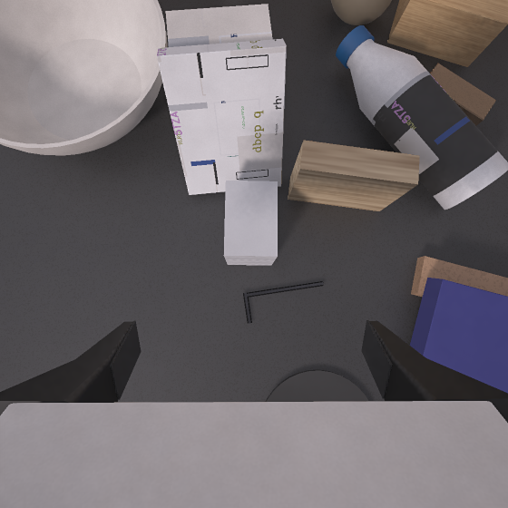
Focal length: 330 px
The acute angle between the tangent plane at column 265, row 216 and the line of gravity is 90 degrees.
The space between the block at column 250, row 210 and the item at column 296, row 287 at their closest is 2.0cm.
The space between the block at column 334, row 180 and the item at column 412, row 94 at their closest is 2.1cm.
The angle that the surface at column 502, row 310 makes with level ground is 8 degrees.
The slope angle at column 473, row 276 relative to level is 0 degrees.
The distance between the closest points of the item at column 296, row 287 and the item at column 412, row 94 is 11.6cm.
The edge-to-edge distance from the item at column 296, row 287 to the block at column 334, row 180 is 6.8cm.
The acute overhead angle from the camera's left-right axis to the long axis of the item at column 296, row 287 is 9 degrees.
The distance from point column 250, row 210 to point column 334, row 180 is 6.4cm.
